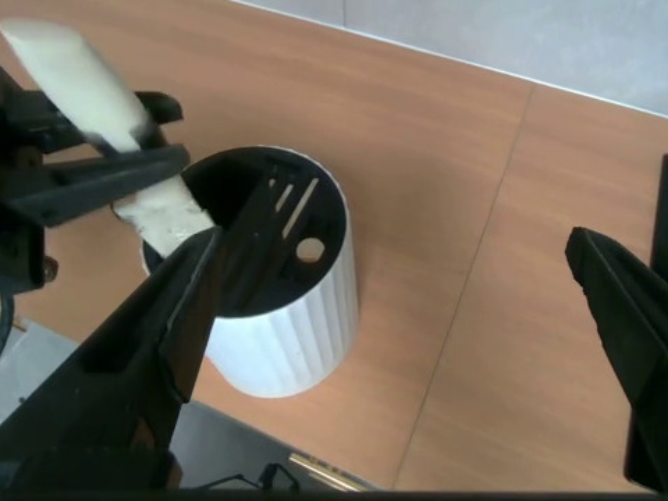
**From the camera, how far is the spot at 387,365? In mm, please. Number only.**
469

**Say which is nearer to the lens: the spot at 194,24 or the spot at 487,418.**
spot at 487,418

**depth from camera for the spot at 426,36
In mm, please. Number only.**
620

